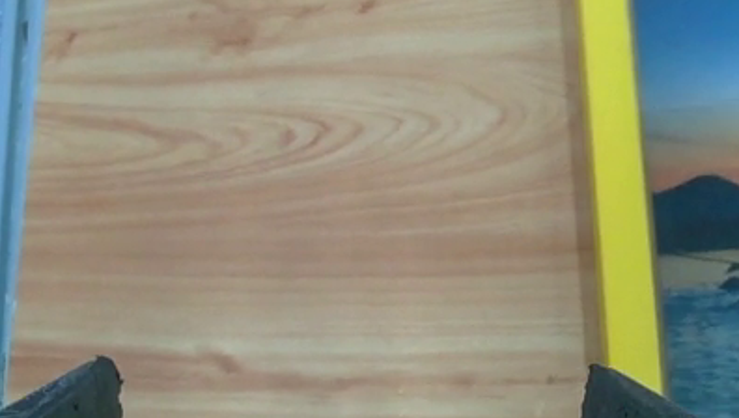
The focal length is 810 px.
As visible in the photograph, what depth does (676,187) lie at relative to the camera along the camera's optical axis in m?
0.36

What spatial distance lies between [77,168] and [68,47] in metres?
0.07

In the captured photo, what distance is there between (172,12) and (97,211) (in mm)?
112

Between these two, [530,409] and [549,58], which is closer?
[530,409]

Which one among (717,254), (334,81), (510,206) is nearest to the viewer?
(717,254)

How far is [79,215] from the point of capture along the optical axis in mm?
407

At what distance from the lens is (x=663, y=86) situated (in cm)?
37.2

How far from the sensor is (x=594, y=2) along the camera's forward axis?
385 millimetres

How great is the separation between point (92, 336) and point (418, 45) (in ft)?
0.70

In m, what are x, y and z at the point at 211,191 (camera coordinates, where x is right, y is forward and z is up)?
(-0.078, 0.400, 0.008)

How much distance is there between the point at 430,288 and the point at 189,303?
0.12m

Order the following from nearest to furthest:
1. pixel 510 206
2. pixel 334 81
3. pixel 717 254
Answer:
pixel 717 254, pixel 510 206, pixel 334 81

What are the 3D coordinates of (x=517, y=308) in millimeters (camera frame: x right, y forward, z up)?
(66, 362, -45)

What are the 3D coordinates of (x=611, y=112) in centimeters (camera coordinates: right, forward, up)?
(10.8, 36.9, 4.2)

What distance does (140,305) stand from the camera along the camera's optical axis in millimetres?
389

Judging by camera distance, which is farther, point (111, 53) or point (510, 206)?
point (111, 53)

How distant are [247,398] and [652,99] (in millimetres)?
229

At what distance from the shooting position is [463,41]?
0.40m

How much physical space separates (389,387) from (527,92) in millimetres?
154

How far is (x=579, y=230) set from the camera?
1.210ft

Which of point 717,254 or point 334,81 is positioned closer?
point 717,254

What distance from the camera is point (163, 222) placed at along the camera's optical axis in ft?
1.31

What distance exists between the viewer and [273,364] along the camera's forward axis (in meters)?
0.37
